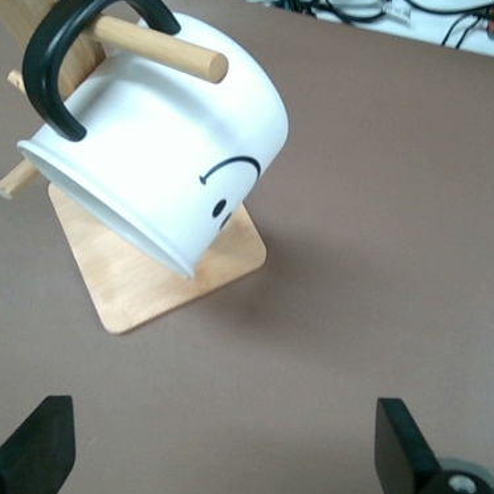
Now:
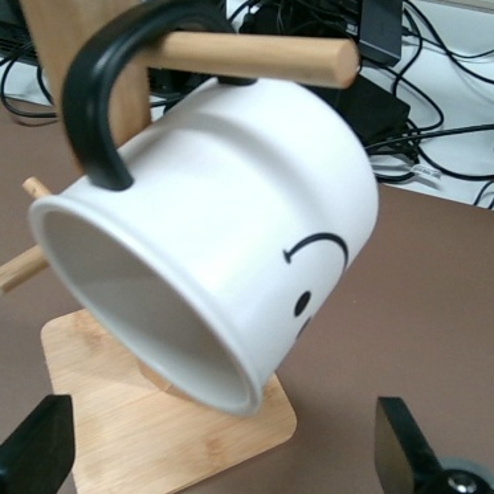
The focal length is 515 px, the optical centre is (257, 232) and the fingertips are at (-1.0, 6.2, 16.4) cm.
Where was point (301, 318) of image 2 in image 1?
[220, 217]
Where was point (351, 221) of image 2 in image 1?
[261, 142]
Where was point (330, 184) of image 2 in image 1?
[241, 117]
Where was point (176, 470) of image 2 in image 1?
[172, 293]
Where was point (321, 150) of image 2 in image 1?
[231, 90]
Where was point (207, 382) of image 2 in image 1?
[164, 260]
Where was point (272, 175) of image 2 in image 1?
[192, 116]
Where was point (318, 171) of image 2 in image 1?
[230, 108]
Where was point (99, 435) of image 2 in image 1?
[109, 270]
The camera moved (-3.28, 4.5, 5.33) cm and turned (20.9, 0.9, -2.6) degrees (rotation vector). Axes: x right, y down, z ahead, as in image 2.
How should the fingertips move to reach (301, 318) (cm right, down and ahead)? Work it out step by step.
In image 1: (220, 217)
Lens distortion: small
With the camera's turn undone = (220, 217) rotated by (-20.9, -0.9, 2.6) degrees = (206, 410)
Shift in x = 206 - 301 = -95 px
Pixels from centre = 206 - 257 = -51 px
Depth = (focal length * move right - pixels from centre * move ahead) / shift = (515 * (-3.28) - (-51) * 5.33) / (-95) = (-1689.2 - (-271.83)) / (-95) = -1417.37 / (-95) = 14.9 cm
Right of the camera = (x - centre x) * depth / focal length = (301 - 257) * 14.9 / 515 = 1.3 cm
Down from the camera = (y - centre y) * depth / focal length = (318 - 232) * 14.9 / 515 = 2.5 cm
From the fingertips = (right, down, depth) - fingertips = (1.3, 2.5, 14.9) - (-1.0, 6.2, 16.4) = (2.3, -3.7, -1.5) cm
Is that point where the fingertips would close? no
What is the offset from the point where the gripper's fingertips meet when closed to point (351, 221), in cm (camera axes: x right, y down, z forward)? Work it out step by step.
In image 1: (261, 142)
Lens distortion: small
With the camera's turn undone = (261, 142) rotated by (-20.9, -0.9, 2.6) degrees = (253, 332)
Shift in y = 332 - 221 = 111 px
Pixels from centre = 332 - 232 = 100 px
Depth = (focal length * move down - pixels from centre * move ahead) / shift = (515 * 4.5 - 100 * 5.33) / 111 = (2317.5 - 533) / 111 = 1784.5 / 111 = 16.1 cm
Right of the camera = (x - centre x) * depth / focal length = (351 - 257) * 16.1 / 515 = 2.9 cm
Down from the camera = (y - centre y) * depth / focal length = (221 - 232) * 16.1 / 515 = -0.3 cm
From the fingertips = (right, down, depth) - fingertips = (2.9, -0.3, 16.1) - (-1.0, 6.2, 16.4) = (3.9, -6.5, -0.3) cm
Is that point where the fingertips would close? no
